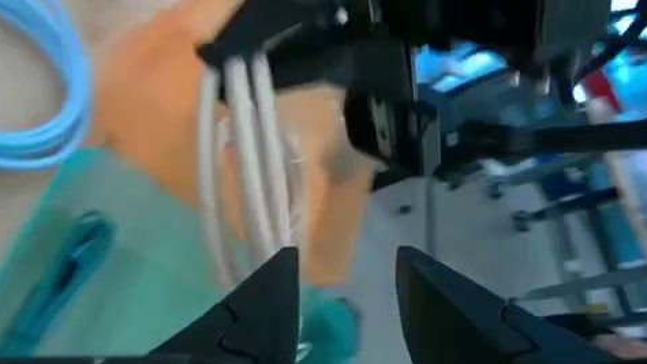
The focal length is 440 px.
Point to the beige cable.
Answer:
(247,152)

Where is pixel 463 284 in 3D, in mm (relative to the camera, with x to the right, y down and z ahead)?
(26, 19, 84)

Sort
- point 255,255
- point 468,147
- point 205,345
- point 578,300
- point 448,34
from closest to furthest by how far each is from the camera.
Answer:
point 205,345 → point 255,255 → point 448,34 → point 468,147 → point 578,300

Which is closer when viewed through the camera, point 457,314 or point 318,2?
point 457,314

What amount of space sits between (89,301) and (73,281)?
0.075 ft

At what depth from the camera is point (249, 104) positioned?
6.09 inches

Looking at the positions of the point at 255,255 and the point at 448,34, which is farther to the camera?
the point at 448,34

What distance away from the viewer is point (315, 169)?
534mm

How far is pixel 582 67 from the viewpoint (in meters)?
0.170

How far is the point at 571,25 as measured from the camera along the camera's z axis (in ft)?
0.511

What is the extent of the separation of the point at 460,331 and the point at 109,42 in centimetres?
39.2

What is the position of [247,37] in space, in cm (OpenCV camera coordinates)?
(-2.6, -5.0, 15.2)

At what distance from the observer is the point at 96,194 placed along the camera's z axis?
0.304m

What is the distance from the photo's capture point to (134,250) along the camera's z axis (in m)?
0.312

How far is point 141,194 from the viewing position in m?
0.333

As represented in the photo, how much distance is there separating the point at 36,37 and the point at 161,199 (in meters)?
0.150

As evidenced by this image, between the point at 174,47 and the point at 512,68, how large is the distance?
34.7 cm

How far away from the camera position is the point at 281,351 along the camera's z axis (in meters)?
0.079
